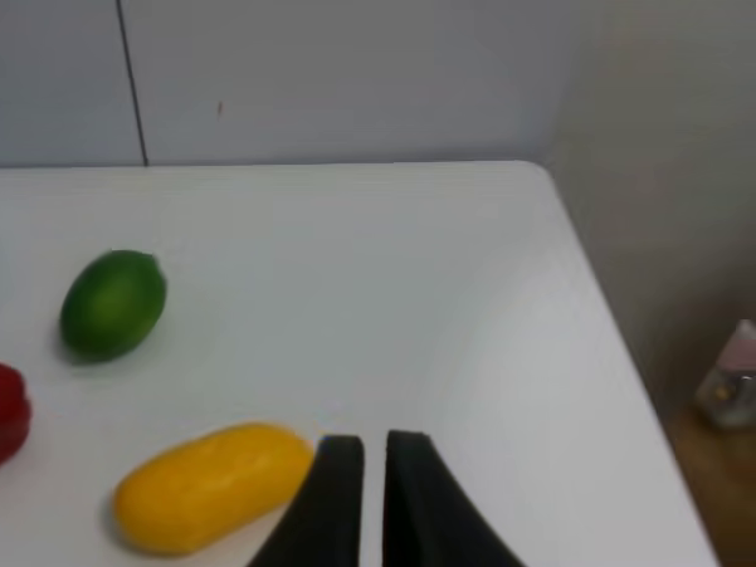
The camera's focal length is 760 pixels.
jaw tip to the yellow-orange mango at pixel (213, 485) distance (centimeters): 31
